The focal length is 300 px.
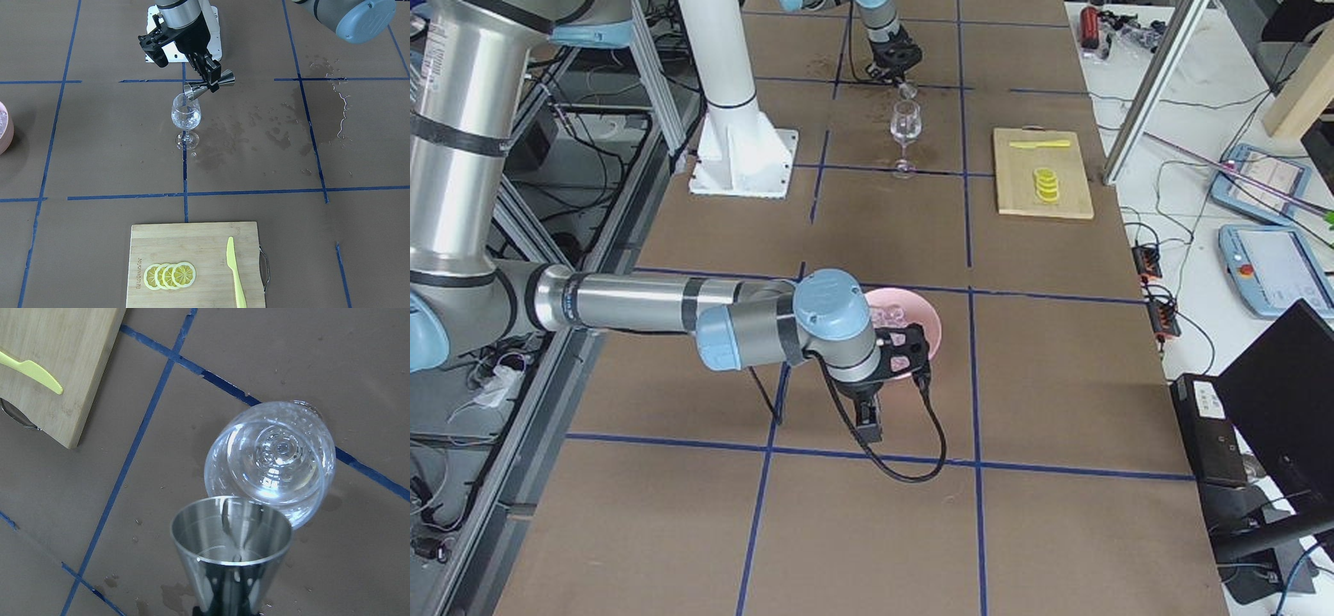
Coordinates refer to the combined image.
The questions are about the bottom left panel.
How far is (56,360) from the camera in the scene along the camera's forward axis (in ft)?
1.334

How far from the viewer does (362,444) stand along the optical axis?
31.2cm

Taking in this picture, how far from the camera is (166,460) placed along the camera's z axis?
40.0 centimetres

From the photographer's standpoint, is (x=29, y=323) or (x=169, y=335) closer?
(x=169, y=335)

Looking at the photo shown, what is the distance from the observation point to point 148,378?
382 mm

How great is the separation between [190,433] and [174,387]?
0.061 metres

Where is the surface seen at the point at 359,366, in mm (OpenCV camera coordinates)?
(155, -98, 298)

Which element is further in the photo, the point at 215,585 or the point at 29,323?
the point at 29,323

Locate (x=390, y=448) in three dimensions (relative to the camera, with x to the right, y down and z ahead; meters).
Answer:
(0.189, -0.015, 0.304)

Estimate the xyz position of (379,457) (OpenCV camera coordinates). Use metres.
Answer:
(0.181, -0.006, 0.309)

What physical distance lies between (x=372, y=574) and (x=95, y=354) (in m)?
0.427

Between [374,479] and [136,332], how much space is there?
0.328m

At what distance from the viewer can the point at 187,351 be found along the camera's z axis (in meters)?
0.357

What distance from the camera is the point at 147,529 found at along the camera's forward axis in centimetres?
43.7

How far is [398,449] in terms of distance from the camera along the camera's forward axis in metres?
0.301

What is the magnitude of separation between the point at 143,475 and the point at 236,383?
0.589 ft

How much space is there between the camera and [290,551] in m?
0.365

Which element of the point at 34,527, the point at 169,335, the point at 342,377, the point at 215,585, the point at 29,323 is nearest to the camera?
the point at 215,585

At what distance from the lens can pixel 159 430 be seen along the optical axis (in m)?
0.393

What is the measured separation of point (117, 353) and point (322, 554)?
0.359m

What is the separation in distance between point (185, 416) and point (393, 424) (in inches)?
8.98

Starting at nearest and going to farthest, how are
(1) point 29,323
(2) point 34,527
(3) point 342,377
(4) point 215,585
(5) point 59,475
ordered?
(4) point 215,585 → (3) point 342,377 → (1) point 29,323 → (5) point 59,475 → (2) point 34,527

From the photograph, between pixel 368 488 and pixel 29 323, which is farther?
pixel 29 323
